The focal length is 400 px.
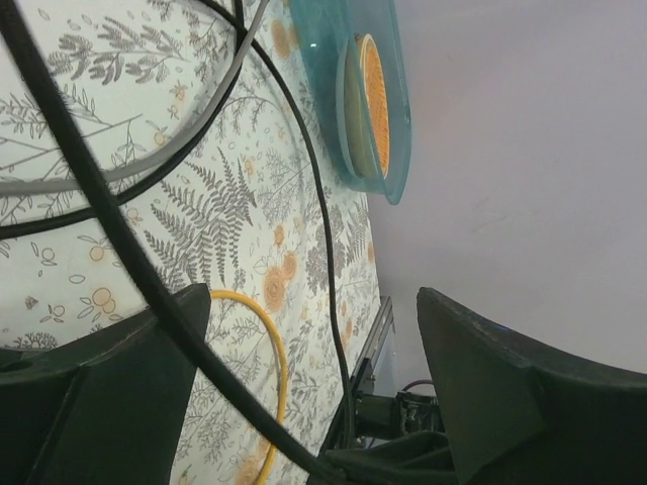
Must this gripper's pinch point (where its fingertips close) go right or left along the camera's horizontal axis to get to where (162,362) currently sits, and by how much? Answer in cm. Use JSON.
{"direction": "left", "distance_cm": 3.9}

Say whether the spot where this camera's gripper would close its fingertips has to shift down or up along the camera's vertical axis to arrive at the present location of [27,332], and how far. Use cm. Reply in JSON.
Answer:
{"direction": "down", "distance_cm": 2.2}

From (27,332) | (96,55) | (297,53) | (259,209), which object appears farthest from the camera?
(297,53)

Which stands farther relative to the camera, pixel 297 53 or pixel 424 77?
pixel 424 77

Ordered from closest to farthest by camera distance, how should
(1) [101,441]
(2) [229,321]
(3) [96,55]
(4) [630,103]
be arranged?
1. (1) [101,441]
2. (3) [96,55]
3. (2) [229,321]
4. (4) [630,103]

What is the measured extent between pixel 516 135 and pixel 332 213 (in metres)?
0.348

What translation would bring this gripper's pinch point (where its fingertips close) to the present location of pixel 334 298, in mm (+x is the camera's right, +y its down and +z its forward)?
(26, 52, 383)

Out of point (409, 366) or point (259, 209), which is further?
point (409, 366)

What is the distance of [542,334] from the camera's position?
29.81 inches

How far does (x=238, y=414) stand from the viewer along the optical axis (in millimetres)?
333

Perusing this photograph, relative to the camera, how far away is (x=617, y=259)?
65.7 cm

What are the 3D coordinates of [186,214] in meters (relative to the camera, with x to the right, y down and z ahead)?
(-0.092, -0.022, 0.282)

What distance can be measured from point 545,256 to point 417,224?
230 millimetres

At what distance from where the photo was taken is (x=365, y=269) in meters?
0.697

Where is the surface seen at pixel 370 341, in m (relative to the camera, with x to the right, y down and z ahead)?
(0.098, 0.170, 0.711)

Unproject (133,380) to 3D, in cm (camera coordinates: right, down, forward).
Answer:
(-4.1, 3.0, 8.9)

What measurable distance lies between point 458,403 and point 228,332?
0.247 m

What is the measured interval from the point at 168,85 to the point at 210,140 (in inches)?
2.07

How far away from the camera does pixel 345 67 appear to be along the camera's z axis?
473 millimetres

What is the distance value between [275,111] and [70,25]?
0.731 ft

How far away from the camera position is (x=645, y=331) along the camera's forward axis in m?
0.684

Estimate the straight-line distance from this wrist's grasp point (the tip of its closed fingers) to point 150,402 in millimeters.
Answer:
69

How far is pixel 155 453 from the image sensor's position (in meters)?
0.100

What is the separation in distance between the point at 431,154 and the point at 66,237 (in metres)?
0.624

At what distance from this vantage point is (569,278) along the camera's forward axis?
697 millimetres

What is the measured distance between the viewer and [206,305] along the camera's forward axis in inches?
5.89

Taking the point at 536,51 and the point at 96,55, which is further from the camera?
the point at 536,51
